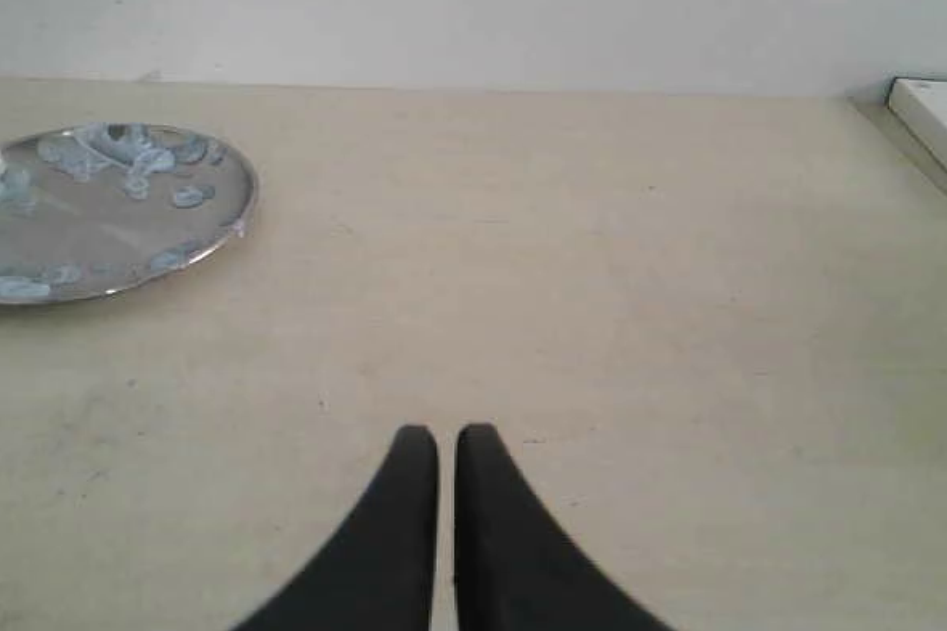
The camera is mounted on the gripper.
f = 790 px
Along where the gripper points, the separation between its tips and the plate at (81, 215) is 361 millimeters.
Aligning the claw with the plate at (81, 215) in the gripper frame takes 221 millimeters left and 67 millimeters down.
